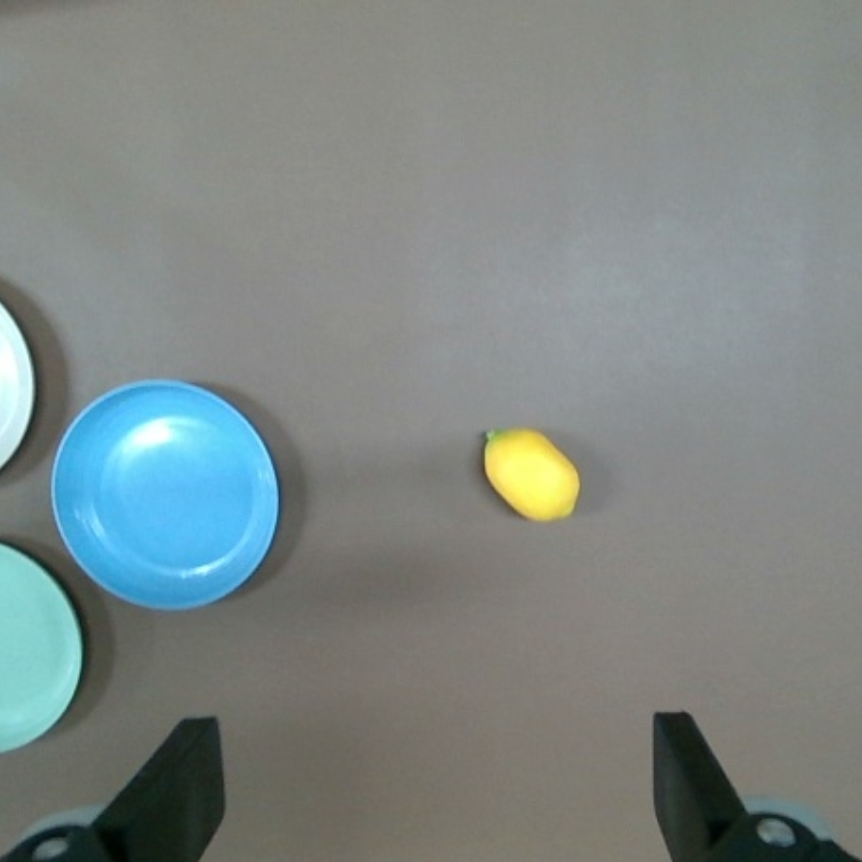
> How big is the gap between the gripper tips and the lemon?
430 mm
